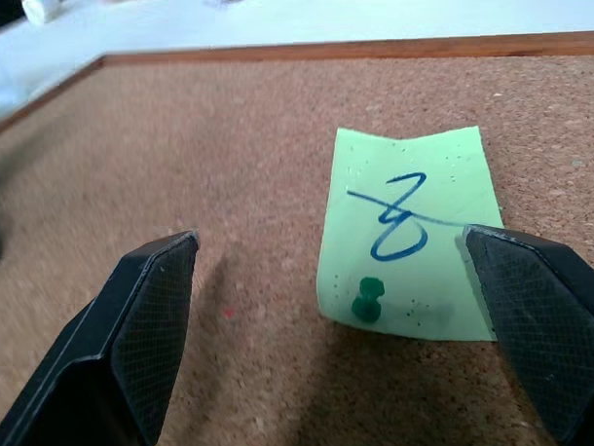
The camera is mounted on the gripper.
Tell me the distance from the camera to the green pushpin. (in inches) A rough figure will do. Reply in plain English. From the viewpoint of this photo, the green pushpin is 4 in away.
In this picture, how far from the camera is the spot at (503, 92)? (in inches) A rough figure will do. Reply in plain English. The distance between the camera and the spot at (503, 92) comes out to 7 in.
